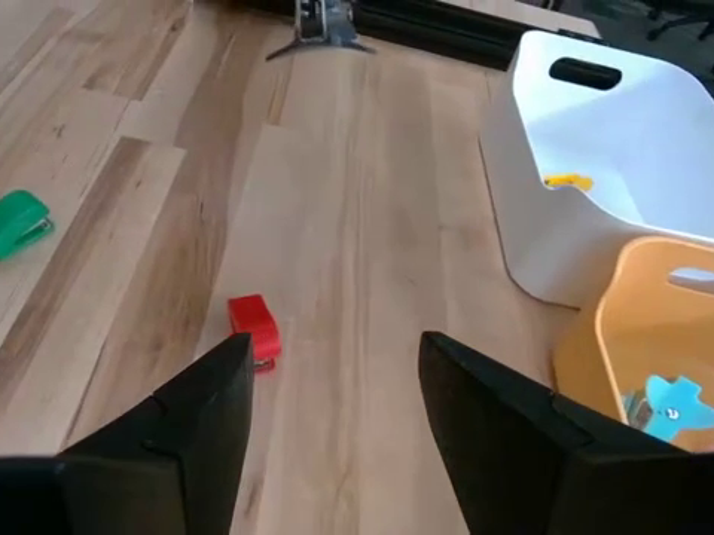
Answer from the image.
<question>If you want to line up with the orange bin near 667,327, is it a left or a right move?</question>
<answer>right</answer>
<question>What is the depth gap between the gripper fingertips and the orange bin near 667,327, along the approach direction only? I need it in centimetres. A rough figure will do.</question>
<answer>15</answer>
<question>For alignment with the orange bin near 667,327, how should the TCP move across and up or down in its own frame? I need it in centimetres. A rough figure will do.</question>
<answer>right 20, down 7</answer>
